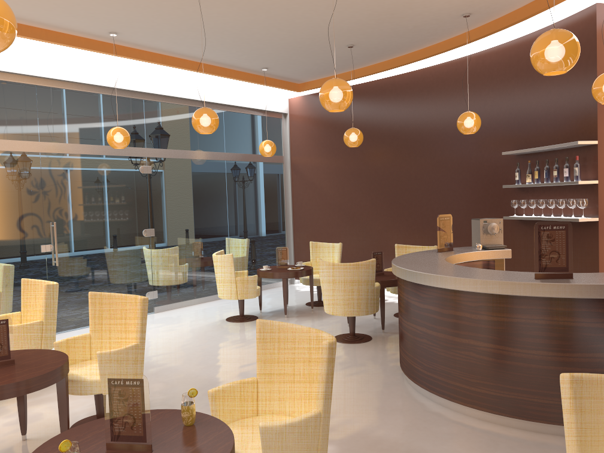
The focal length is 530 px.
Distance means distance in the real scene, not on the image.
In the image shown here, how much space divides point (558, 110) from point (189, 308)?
20.3 feet

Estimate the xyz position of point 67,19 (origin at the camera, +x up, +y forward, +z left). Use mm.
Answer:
(2488, 6379, 2812)

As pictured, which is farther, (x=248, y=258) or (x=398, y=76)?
(x=248, y=258)

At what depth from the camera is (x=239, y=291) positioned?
24.7 ft

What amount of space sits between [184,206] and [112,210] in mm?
1314

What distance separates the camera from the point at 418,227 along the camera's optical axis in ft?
29.1

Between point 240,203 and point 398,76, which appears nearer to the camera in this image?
point 398,76

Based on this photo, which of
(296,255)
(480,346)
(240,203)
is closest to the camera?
(480,346)

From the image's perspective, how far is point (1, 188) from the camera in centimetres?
680

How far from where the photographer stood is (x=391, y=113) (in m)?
9.14

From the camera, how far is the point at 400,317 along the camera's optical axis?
4.99 metres

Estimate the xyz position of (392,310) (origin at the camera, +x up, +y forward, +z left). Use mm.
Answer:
(-1281, 8112, -1381)

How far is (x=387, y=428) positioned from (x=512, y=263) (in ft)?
13.9

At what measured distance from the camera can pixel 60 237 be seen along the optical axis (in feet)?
24.2

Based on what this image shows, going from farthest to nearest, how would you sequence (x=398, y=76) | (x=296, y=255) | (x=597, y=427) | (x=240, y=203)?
(x=296, y=255), (x=240, y=203), (x=398, y=76), (x=597, y=427)

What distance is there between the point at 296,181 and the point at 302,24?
14.0 ft

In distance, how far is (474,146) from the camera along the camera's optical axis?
25.9 ft

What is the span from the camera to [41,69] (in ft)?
23.2

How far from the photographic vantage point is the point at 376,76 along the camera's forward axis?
945 cm

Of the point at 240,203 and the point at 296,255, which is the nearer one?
the point at 240,203

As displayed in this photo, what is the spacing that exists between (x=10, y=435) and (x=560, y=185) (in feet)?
20.0

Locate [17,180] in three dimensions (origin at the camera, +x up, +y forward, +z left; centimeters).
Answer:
(60, 695, 372)

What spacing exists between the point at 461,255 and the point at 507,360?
1951 millimetres
